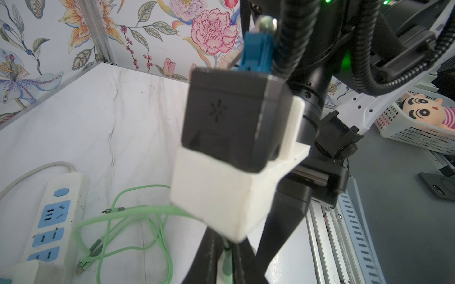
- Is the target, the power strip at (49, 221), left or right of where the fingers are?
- left
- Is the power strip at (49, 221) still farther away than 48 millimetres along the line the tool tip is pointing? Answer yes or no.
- yes
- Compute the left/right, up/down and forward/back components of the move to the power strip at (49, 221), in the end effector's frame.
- left: 270 millimetres, down: 130 millimetres, forward: 102 millimetres
